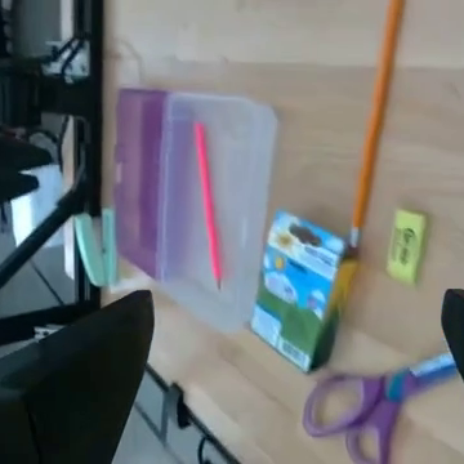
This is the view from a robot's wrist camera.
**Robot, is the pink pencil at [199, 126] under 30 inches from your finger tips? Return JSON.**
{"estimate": true}

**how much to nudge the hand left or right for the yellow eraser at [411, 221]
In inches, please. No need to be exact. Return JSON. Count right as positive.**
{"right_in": 4}

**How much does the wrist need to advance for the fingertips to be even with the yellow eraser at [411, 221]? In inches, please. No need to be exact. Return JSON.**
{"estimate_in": 6}

